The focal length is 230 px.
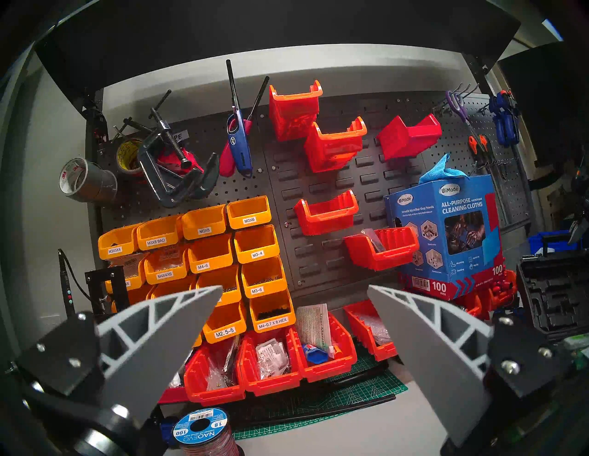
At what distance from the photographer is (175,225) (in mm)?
466

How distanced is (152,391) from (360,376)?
0.539 meters

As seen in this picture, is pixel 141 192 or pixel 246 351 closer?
pixel 246 351

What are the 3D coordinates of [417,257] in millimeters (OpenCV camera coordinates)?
(274, 64, 478)

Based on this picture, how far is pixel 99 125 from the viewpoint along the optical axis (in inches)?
21.72

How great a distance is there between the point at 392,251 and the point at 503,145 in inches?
25.16

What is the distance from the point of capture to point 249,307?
19.96 inches

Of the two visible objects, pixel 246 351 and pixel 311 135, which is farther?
pixel 311 135

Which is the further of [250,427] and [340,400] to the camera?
[340,400]

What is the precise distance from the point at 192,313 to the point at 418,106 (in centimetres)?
82.5

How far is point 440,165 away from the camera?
1.429ft

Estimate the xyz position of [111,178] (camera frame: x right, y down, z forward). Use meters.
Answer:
(-0.426, -0.117, 0.466)

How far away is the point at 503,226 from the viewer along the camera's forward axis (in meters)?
0.641

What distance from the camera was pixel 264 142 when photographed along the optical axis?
581mm

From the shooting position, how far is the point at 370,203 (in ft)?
1.963

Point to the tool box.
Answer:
(547, 302)

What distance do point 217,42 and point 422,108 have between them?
63.9cm

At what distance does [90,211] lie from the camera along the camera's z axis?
0.506 metres
